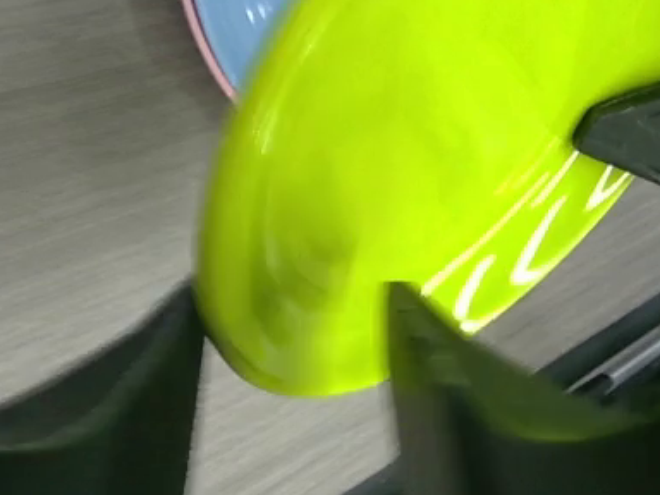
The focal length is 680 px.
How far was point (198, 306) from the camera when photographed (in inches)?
4.82

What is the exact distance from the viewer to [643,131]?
0.595ft

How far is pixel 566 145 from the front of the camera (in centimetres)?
18.9

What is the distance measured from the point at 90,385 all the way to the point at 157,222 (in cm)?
21.1

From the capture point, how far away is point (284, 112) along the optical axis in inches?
4.07

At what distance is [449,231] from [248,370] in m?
0.07

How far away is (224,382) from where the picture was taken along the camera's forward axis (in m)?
0.32

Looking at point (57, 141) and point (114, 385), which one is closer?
point (114, 385)

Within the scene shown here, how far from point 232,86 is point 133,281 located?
0.303 feet

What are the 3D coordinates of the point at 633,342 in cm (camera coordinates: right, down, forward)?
(22.1, 6.9, 50.0)

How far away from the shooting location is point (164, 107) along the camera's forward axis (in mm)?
284

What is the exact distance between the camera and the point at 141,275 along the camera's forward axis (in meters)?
0.29

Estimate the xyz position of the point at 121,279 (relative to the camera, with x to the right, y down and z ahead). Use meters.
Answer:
(-0.088, 0.013, 0.283)

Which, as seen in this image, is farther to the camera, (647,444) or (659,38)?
(659,38)

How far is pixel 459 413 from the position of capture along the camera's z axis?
0.249ft

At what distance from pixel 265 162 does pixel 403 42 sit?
4.7 cm

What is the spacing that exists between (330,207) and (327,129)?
0.062 feet

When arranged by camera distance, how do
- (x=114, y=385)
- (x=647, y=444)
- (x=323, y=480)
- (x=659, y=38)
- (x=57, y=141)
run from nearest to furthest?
(x=647, y=444), (x=114, y=385), (x=659, y=38), (x=57, y=141), (x=323, y=480)

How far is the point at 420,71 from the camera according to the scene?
0.14 meters

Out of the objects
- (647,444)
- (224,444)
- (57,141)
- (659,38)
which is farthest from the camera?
(224,444)

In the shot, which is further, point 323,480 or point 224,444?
point 323,480

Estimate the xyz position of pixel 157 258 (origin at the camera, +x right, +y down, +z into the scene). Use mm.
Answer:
(-75, 5, 291)

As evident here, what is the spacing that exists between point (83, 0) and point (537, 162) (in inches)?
7.37
